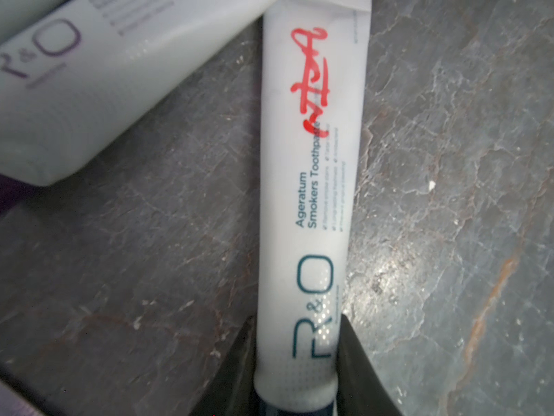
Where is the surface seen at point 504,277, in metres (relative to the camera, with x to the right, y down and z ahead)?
(0.114, 0.032, 0.108)

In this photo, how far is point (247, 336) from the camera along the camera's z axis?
83mm

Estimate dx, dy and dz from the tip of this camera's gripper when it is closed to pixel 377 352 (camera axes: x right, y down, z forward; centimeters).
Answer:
(3.8, 1.2, 0.7)

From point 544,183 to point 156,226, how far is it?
190mm

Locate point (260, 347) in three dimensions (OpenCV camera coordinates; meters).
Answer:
(-0.005, 0.045, 0.081)

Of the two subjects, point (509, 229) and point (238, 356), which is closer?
point (238, 356)

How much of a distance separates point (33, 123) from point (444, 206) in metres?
0.157

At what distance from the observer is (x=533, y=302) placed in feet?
0.357

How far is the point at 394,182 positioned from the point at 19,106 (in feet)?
0.442

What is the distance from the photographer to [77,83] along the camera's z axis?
0.247 feet

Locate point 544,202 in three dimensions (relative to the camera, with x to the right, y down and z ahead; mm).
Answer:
(140, -3, 111)

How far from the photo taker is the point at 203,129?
100 mm

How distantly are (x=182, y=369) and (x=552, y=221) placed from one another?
0.190m

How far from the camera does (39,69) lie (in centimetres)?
7.3

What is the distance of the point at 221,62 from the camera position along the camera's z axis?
101mm

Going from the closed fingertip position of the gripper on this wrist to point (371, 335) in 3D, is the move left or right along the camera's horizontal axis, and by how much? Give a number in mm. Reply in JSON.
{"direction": "right", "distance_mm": 35}

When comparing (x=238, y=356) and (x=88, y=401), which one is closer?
(x=238, y=356)

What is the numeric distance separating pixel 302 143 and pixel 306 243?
3.5 centimetres

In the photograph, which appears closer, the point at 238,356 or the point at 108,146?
the point at 238,356

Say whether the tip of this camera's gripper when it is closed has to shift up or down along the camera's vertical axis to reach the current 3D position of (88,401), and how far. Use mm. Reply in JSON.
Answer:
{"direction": "down", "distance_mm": 20}

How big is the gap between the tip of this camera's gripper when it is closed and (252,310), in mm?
19

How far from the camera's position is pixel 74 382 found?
95 mm

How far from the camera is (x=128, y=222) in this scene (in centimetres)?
9.7

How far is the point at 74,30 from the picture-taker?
7.6cm

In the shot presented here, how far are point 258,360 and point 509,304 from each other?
0.125 m
